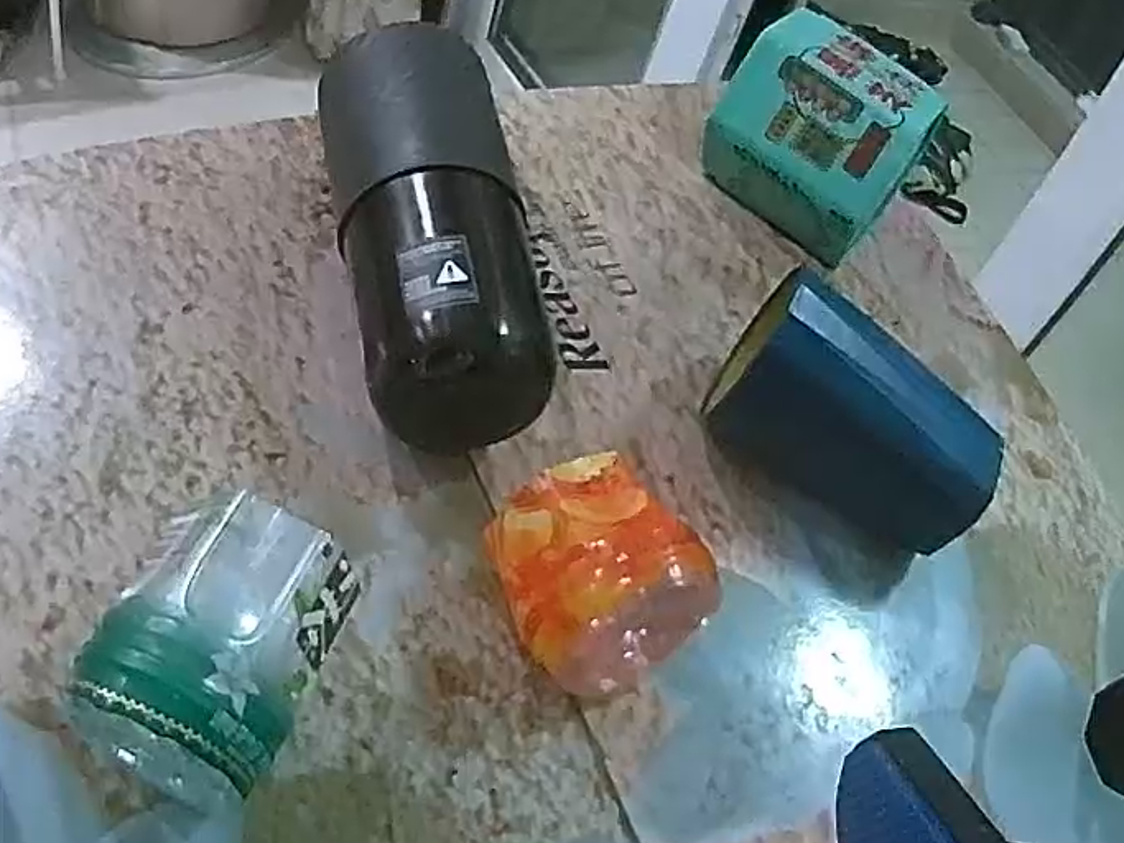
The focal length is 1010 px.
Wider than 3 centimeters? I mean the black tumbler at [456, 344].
yes
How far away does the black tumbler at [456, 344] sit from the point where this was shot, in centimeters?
33.2
